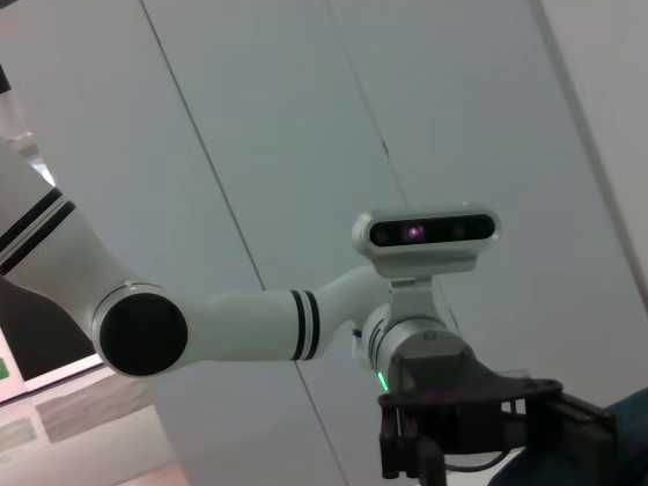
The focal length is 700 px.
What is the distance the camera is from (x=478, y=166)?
136.1 cm

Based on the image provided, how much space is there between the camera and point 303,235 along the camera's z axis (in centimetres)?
144.1

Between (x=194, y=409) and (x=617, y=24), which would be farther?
(x=194, y=409)

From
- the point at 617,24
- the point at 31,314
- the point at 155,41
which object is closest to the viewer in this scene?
the point at 617,24

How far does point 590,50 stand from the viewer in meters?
1.169

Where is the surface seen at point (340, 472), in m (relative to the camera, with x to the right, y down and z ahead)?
(0.036, 0.493, 1.503)

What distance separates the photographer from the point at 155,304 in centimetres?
61.5

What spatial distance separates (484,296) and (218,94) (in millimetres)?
674

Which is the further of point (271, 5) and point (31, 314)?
point (31, 314)

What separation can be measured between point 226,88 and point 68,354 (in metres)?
2.565

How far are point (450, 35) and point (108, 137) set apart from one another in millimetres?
734

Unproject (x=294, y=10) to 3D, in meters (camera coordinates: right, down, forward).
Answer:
(-0.058, -0.452, 1.377)

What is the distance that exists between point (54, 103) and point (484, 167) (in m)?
0.909

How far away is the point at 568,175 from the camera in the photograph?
133.3 centimetres

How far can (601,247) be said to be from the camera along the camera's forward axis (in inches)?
52.78

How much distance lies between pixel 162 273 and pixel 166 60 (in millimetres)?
446

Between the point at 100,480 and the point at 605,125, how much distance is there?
2679 millimetres

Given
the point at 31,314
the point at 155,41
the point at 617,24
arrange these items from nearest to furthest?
the point at 617,24 → the point at 155,41 → the point at 31,314

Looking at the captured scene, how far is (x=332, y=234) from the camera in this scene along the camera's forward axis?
1429mm

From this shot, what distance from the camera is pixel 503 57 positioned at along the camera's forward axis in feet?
4.340

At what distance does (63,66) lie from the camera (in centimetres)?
149.2

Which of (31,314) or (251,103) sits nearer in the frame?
(251,103)

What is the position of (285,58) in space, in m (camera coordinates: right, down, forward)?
(-0.077, -0.365, 1.394)
